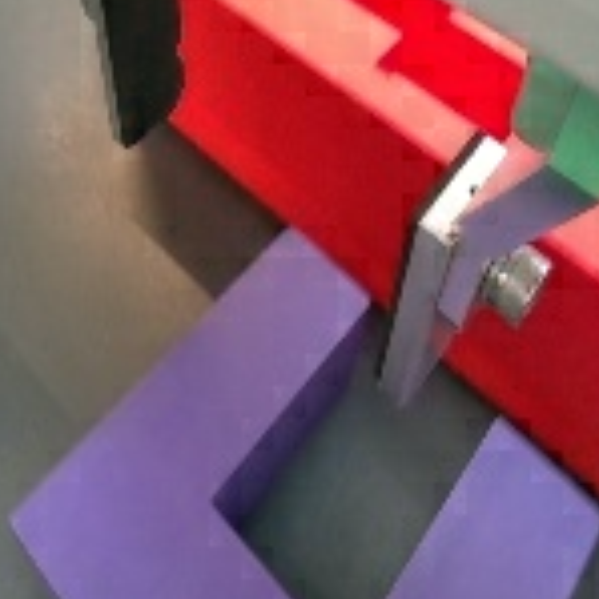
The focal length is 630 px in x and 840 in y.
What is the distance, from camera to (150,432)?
0.486 ft

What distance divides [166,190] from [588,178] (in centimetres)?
16.2

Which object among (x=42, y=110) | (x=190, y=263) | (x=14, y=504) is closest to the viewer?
(x=14, y=504)

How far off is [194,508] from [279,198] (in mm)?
104

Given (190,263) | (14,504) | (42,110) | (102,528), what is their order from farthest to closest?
1. (42,110)
2. (190,263)
3. (14,504)
4. (102,528)

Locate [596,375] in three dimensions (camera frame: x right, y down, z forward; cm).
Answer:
(7.7, 1.5, 17.2)

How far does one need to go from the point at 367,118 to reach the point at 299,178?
3.6 cm

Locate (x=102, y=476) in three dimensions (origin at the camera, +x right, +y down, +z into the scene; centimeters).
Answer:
(-4.6, 3.1, 14.1)

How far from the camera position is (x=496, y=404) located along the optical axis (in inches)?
7.98

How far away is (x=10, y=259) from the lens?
0.205m

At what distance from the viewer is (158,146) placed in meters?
0.241

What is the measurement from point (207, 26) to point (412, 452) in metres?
0.121

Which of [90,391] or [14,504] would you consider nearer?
[14,504]

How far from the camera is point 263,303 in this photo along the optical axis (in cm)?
17.2

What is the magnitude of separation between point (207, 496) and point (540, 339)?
97mm

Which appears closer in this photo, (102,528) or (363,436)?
(102,528)

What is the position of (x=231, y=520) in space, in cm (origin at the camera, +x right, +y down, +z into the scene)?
(-1.8, 4.4, 16.3)

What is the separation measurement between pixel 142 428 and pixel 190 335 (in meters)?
0.024

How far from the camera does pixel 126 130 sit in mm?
178

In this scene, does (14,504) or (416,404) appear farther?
(416,404)

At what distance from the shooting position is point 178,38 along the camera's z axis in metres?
0.178

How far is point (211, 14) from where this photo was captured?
0.204m

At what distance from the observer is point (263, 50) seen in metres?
0.197
